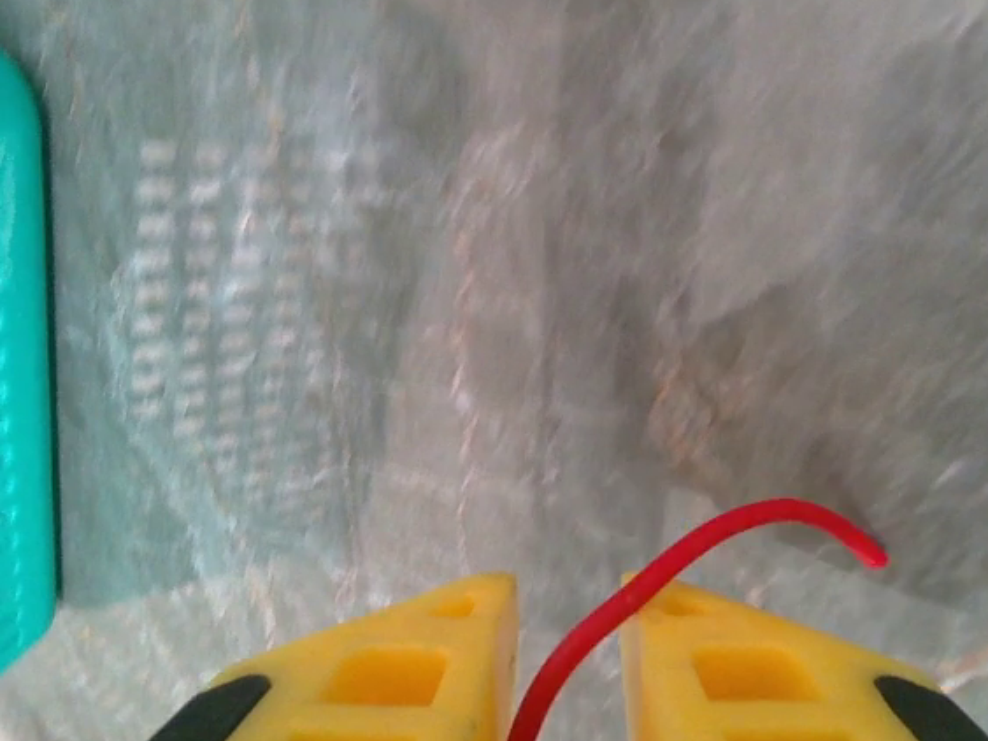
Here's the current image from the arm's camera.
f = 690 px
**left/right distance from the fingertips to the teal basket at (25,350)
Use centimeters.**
left: 14.3

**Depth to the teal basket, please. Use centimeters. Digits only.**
17.8

